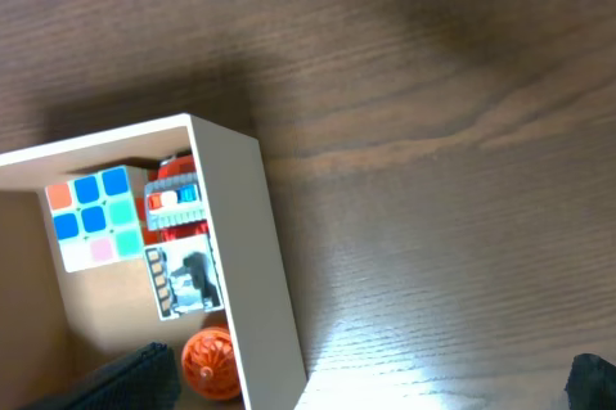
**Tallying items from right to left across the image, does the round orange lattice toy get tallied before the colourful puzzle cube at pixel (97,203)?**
Yes

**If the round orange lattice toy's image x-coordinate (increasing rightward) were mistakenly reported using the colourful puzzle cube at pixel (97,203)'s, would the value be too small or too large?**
Too small

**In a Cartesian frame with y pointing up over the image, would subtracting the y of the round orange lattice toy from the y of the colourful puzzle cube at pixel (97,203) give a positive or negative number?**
Positive

